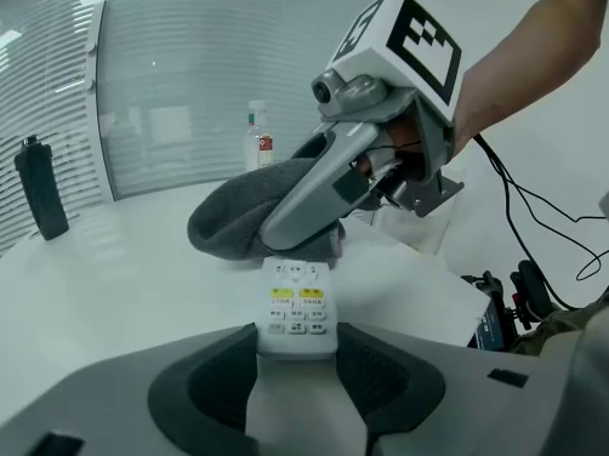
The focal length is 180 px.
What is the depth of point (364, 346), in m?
0.067
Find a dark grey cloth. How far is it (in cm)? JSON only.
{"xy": [227, 217], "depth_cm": 12.3}
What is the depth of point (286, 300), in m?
0.106
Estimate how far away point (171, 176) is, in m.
0.450
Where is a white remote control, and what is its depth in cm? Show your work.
Pixel: (297, 311)
Edges: (261, 309), (336, 309)
Size in the image = 336 − 261 = 75 px
True size ≈ 4.4 cm
Depth = focal length × true size ÷ size in the image = 180 × 4.4 ÷ 75 = 10.6 cm
